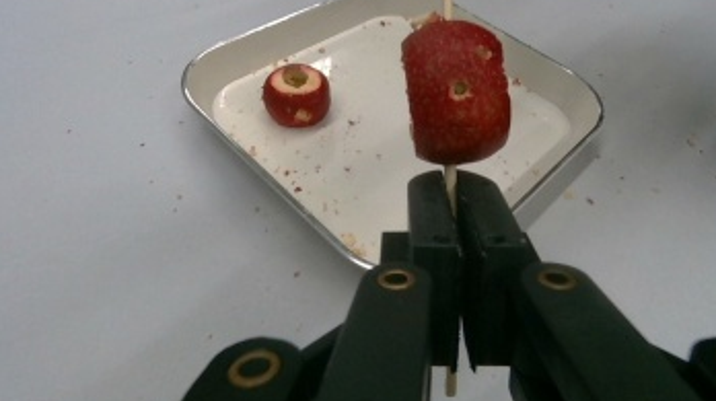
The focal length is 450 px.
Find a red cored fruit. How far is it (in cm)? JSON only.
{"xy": [297, 95], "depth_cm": 18.6}
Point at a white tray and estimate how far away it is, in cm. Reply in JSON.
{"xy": [338, 167], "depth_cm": 18.7}
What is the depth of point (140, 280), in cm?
15.0
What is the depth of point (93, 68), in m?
0.214
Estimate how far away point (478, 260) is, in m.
0.073
